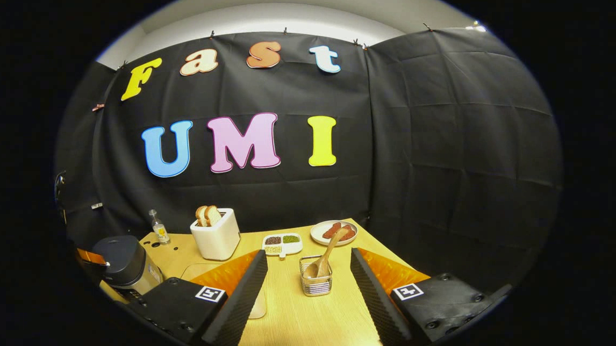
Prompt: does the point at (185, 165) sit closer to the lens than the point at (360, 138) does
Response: Yes

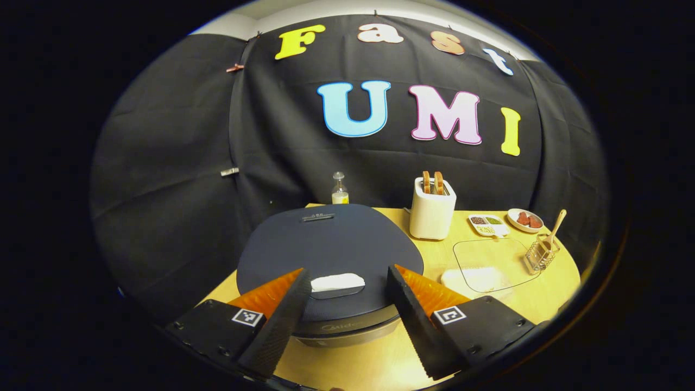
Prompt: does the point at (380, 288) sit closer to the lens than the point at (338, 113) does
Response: Yes

